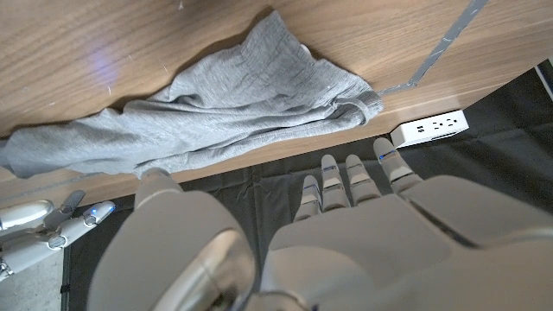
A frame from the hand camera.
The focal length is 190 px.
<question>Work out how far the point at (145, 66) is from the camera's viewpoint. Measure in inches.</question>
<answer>7 in</answer>
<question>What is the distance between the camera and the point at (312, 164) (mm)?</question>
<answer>585 mm</answer>
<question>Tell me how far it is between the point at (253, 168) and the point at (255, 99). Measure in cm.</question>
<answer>43 cm</answer>
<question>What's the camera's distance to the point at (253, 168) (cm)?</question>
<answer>62 cm</answer>
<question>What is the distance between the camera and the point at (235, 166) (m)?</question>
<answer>0.59 m</answer>
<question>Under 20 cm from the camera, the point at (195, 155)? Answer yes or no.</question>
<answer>no</answer>
